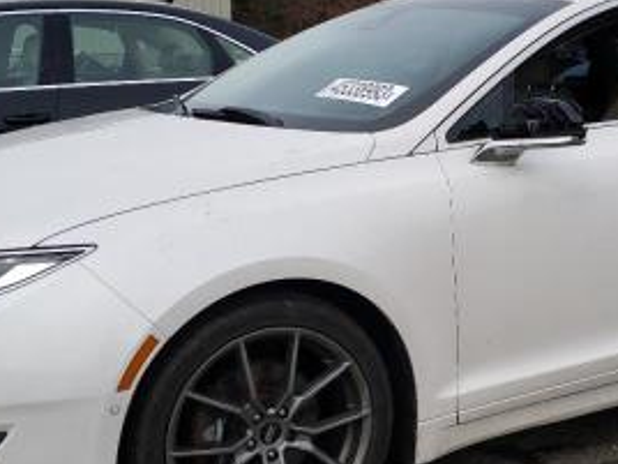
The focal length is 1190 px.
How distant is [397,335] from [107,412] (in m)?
0.85

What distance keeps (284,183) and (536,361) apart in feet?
3.19

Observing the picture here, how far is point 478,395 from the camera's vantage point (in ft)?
11.3

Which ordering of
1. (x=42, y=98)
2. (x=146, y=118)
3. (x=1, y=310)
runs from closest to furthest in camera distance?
(x=1, y=310) → (x=146, y=118) → (x=42, y=98)

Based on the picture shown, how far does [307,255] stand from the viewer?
3.12 m

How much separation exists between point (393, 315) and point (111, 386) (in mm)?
807

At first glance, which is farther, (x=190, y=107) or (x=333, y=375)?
(x=190, y=107)

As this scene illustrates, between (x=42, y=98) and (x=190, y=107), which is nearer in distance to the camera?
(x=190, y=107)

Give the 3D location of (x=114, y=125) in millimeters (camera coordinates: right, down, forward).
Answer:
(-641, -351, 4025)

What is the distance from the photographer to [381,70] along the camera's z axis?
3804 millimetres

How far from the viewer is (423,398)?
133 inches

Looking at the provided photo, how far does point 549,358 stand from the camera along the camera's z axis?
141 inches

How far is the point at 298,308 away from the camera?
124 inches

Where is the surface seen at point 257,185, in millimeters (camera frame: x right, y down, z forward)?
(-136, -122, 3200)

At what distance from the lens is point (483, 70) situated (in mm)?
3568

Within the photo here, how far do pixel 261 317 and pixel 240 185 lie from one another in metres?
0.36

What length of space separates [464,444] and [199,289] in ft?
3.41

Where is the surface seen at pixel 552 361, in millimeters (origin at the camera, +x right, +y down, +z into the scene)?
(743, 395, 3583)

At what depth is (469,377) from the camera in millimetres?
3440

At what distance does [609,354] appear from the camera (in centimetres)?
370

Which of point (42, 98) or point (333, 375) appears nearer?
point (333, 375)

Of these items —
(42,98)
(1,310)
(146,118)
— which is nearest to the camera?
(1,310)

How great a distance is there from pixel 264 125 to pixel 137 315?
3.18 feet
